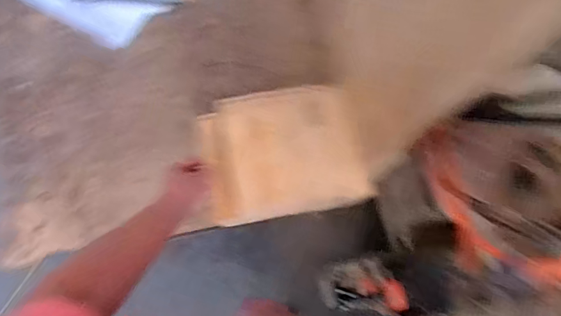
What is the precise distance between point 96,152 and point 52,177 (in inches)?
3.56

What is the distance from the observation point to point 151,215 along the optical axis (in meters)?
0.513

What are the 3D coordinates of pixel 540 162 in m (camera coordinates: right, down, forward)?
(0.203, 0.003, 0.314)

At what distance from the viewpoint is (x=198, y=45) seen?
0.811 meters

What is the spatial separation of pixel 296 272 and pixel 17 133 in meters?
0.871

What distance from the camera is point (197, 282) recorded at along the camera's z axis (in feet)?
4.042

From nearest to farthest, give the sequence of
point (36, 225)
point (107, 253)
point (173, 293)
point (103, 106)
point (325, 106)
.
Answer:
point (107, 253), point (325, 106), point (36, 225), point (103, 106), point (173, 293)

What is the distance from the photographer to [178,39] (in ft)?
2.634

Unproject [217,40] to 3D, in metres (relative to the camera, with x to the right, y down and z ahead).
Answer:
(-0.129, -0.243, 0.833)

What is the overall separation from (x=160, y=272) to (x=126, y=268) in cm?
75.6

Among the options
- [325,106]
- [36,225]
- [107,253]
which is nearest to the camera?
[107,253]

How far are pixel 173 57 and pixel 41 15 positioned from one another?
1.053 feet

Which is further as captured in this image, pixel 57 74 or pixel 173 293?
pixel 173 293

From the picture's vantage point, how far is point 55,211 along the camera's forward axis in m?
0.743

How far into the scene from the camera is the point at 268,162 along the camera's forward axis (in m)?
0.652

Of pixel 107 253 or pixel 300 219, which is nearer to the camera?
pixel 107 253

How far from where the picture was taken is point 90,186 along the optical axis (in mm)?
770

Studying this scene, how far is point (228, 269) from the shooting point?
4.150ft

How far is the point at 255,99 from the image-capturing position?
0.647 meters

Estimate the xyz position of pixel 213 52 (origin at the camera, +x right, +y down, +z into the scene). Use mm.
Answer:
(-136, -214, 823)

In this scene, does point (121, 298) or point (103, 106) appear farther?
point (103, 106)

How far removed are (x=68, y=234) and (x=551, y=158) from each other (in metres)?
0.735

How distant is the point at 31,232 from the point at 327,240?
33.67 inches
